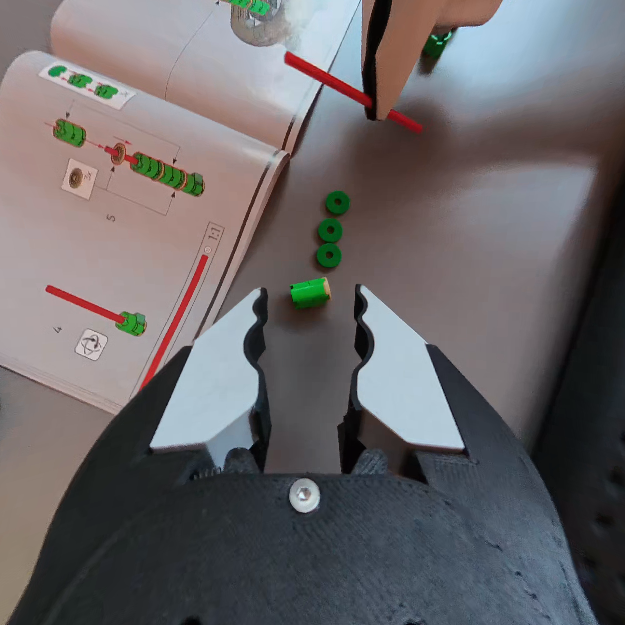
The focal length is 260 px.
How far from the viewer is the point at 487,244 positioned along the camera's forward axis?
0.572 feet

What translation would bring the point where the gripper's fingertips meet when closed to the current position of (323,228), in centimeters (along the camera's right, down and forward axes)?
(0.8, -4.0, 1.7)

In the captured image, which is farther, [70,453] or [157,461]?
[70,453]

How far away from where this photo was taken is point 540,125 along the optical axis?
0.601 ft

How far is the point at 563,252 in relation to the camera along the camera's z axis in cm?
17.4

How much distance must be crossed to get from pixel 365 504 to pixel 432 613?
0.050 ft

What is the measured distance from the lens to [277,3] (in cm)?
18.7

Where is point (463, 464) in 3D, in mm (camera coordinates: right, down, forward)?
(34, 34, 58)

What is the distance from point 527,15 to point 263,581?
34.1 centimetres

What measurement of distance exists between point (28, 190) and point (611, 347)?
0.363 m

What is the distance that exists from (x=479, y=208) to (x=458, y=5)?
0.332 ft

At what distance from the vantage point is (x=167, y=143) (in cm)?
16.4

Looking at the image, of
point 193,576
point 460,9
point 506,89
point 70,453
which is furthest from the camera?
point 506,89

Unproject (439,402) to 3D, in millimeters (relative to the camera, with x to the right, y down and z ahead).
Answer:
(35, 25, 72)

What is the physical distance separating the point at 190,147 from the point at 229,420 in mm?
172

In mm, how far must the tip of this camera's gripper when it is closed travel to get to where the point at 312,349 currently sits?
40

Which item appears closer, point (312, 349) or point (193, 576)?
point (193, 576)

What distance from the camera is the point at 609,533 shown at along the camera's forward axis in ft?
0.447

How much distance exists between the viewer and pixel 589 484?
5.46 inches

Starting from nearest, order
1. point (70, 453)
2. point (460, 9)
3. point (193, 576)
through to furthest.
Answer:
point (193, 576) → point (460, 9) → point (70, 453)

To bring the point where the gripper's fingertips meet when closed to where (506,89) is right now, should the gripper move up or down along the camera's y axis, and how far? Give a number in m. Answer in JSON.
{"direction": "up", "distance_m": 0.143}

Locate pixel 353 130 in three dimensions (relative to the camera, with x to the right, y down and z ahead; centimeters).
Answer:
(2.8, -12.5, 18.0)

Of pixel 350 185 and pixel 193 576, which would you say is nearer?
pixel 193 576

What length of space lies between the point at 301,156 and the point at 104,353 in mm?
179

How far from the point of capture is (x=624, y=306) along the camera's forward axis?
0.493ft

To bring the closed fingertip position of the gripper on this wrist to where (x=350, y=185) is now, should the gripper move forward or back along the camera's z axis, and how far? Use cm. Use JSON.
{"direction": "forward", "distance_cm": 2.4}

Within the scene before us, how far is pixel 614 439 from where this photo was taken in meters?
0.141
